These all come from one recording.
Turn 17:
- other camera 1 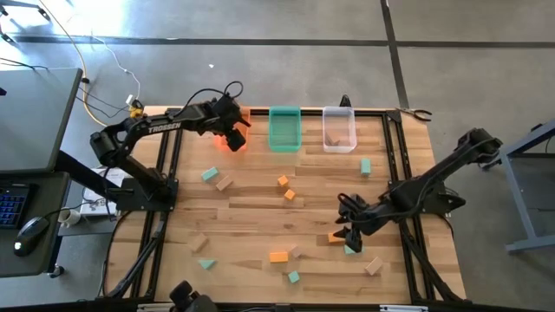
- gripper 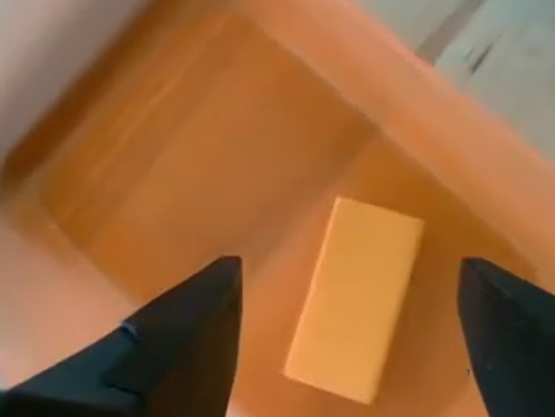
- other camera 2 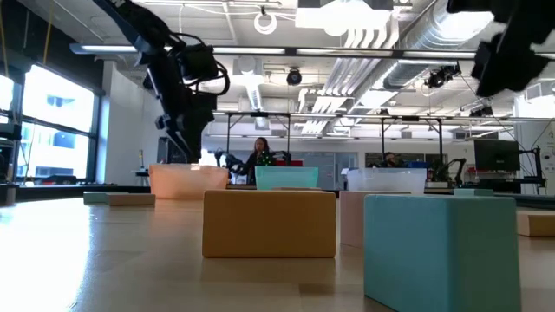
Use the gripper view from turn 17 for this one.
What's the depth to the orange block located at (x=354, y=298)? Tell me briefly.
Approximately 0.178 m.

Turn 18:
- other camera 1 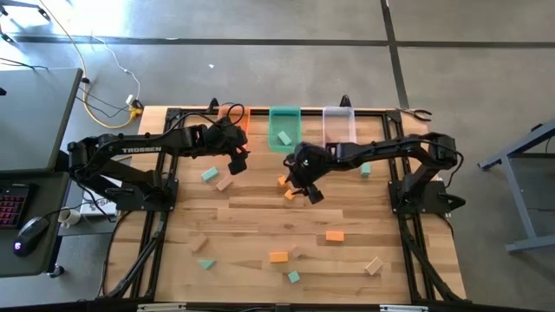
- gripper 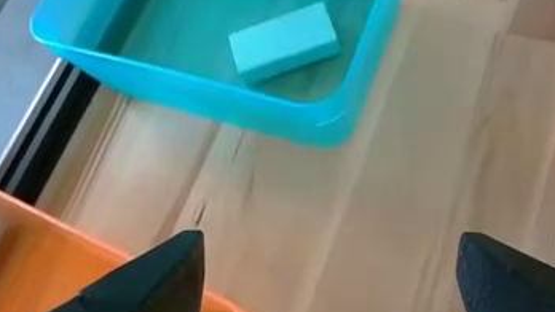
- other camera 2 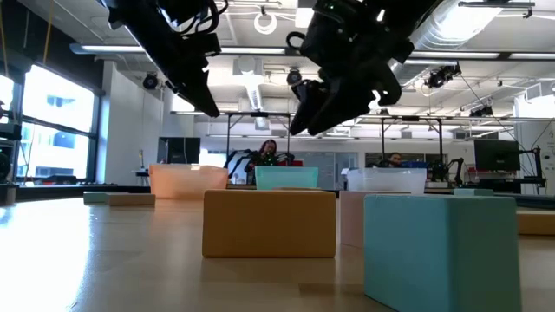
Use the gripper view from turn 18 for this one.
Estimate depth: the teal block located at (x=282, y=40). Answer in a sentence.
Its depth is about 0.304 m.

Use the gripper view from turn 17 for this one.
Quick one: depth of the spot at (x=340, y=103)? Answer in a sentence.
The spot at (x=340, y=103) sits about 0.199 m away.

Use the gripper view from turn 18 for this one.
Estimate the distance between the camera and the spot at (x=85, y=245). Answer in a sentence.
That's 0.303 m.

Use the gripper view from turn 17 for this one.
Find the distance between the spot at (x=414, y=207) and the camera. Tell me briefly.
Looks like 0.192 m.

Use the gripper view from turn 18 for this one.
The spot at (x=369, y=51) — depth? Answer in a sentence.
It's 0.247 m away.

